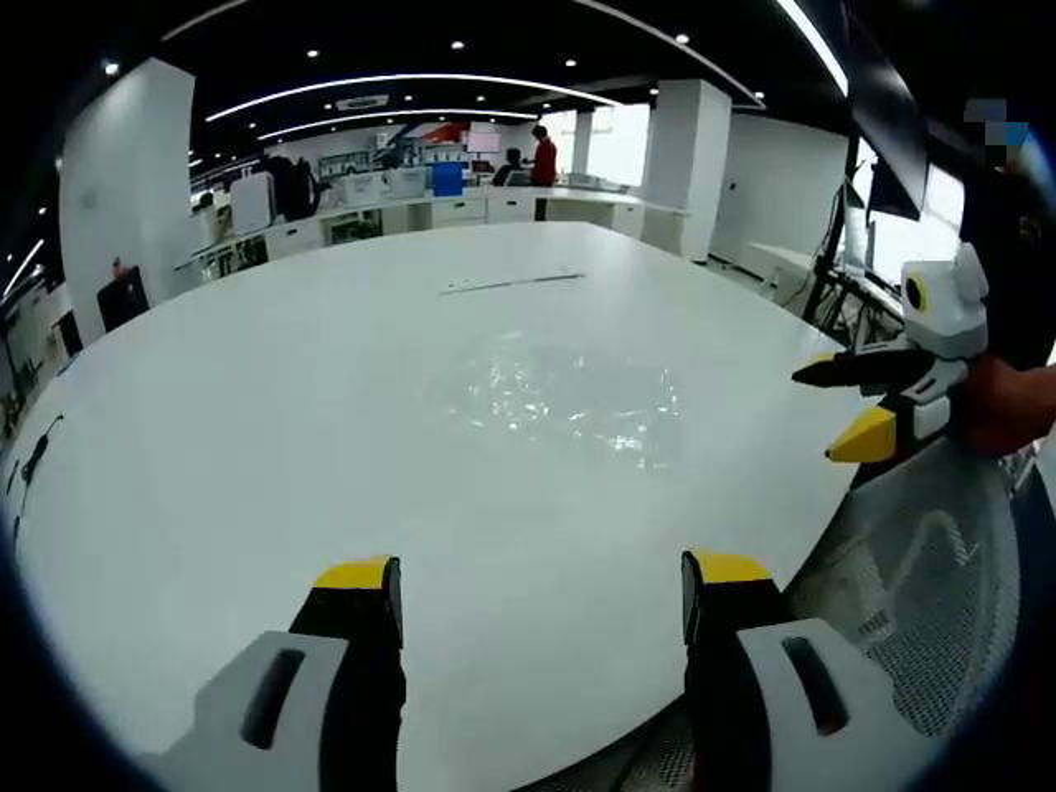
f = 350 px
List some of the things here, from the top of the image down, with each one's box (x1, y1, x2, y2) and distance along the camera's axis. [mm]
blue box: [432, 162, 464, 196]; 1967 mm
clear plastic bag: [437, 332, 680, 469]; 333 mm

